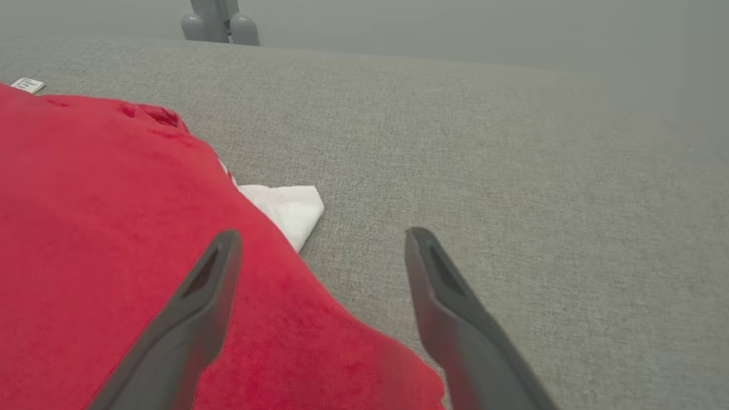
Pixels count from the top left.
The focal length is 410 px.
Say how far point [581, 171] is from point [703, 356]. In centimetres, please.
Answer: Roughly 10.4 centimetres.
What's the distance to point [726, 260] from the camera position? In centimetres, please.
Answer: Roughly 20.9 centimetres.
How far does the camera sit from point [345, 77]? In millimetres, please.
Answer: Roughly 294 millimetres.
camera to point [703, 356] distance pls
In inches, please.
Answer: Roughly 7.0 inches.
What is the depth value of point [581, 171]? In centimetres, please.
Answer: Roughly 24.0 centimetres.
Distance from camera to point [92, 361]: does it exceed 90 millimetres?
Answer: Yes.
